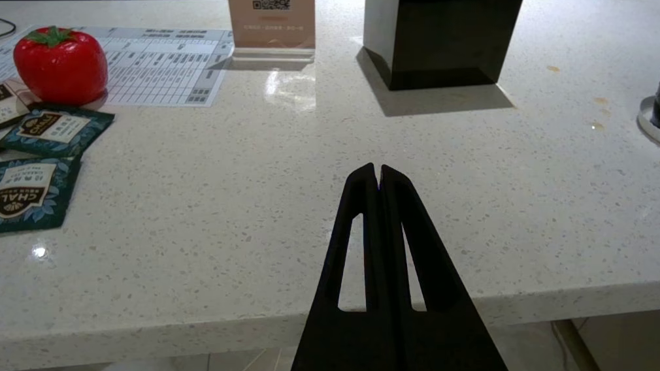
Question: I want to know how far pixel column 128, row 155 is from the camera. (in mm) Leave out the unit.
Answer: 393

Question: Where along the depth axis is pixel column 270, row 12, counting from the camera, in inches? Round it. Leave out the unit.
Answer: 21

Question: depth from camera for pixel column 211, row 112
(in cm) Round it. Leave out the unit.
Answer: 45

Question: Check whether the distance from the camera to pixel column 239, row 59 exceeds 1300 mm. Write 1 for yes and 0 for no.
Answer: 0

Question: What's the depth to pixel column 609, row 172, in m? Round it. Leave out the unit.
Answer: 0.38

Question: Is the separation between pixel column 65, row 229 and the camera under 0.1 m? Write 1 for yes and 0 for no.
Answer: 0

